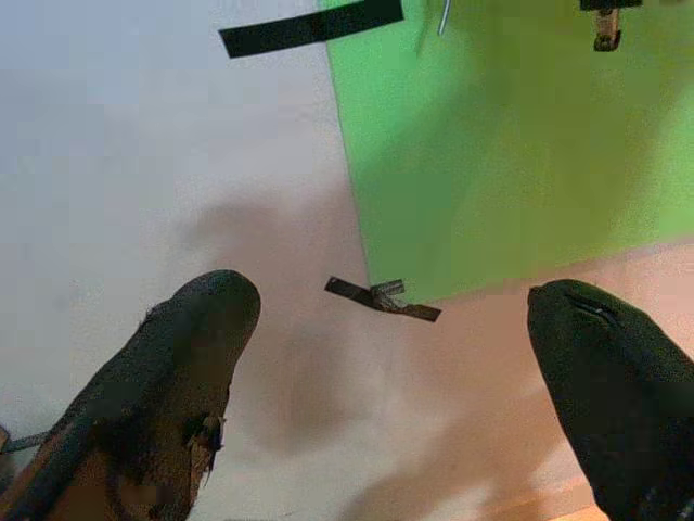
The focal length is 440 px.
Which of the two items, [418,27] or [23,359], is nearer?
[418,27]

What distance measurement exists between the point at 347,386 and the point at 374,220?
0.199 metres

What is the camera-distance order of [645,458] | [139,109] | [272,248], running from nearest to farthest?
[645,458]
[139,109]
[272,248]

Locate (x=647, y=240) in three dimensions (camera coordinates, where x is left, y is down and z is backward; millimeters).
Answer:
(-298, -19, -447)

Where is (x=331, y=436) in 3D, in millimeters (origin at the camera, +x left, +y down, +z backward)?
(22, 204, -515)

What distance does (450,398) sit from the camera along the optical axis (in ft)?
1.709

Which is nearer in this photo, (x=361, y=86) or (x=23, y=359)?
(x=361, y=86)

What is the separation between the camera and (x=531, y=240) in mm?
409

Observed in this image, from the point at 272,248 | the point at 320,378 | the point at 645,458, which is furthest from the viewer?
the point at 320,378

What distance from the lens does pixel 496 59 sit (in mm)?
307

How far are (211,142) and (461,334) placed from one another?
1.003ft

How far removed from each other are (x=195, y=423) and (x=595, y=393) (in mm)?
66

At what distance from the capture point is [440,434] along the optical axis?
0.559 m

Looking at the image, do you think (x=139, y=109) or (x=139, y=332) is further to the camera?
(x=139, y=109)

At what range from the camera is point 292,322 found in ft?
1.330

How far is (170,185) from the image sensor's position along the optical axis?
1.022ft

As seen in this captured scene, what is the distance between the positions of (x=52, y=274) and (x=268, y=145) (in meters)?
0.188

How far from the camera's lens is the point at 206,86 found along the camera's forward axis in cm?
28.0

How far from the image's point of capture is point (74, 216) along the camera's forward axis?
31.0cm

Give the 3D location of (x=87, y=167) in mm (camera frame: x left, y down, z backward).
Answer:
(173, -61, -293)

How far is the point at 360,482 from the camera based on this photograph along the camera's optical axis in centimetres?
58.4

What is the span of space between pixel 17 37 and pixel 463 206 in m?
0.314

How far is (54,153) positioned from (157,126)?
67 millimetres
